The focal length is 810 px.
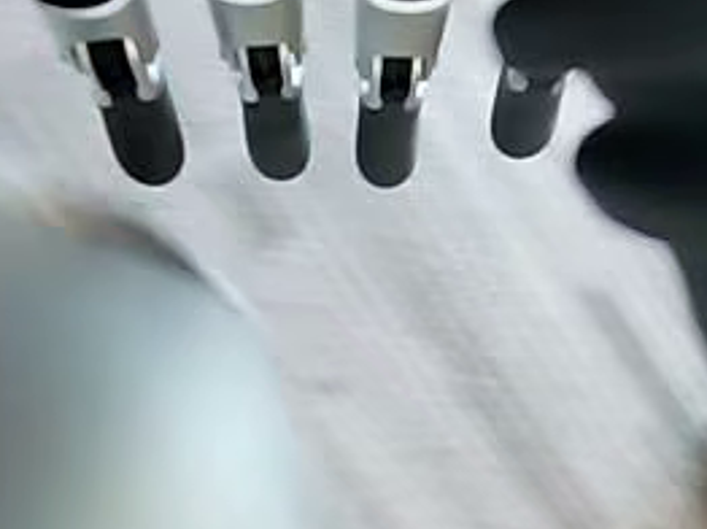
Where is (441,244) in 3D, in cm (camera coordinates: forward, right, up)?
(62.6, 6.7, 1.6)

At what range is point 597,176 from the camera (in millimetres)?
84

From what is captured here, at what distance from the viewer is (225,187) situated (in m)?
0.587

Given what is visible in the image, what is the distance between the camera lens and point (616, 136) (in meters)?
0.076

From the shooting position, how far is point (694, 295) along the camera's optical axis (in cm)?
8.2

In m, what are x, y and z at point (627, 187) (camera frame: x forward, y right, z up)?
(0.076, 0.025, 0.007)

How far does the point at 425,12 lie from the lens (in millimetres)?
138

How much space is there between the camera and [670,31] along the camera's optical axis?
62 mm

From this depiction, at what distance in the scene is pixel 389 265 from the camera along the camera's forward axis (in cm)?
62.3

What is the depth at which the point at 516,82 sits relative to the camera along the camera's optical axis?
6.42 inches

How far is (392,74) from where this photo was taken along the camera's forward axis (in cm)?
16.2

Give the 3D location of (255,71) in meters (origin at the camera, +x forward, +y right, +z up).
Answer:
(0.163, -0.020, 0.039)
